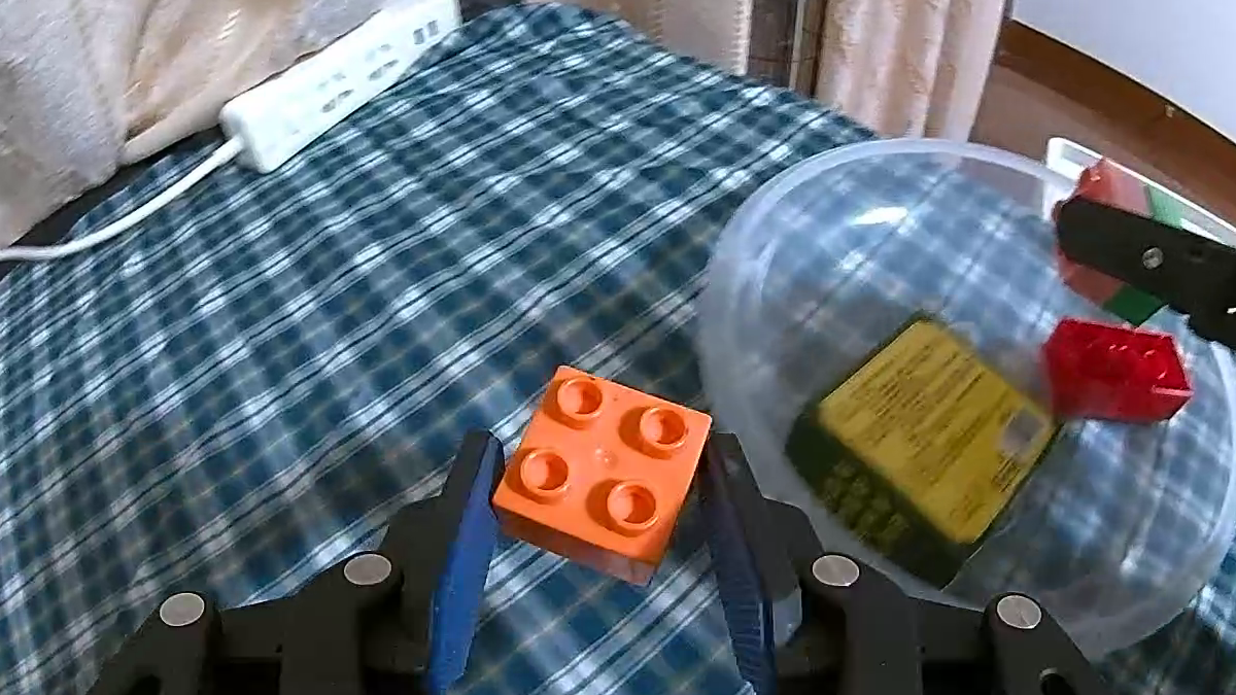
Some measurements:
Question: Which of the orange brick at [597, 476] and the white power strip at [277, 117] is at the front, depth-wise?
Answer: The orange brick.

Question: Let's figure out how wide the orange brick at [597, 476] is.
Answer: 3.0 cm.

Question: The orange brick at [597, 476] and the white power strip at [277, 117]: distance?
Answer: 32.1 cm.

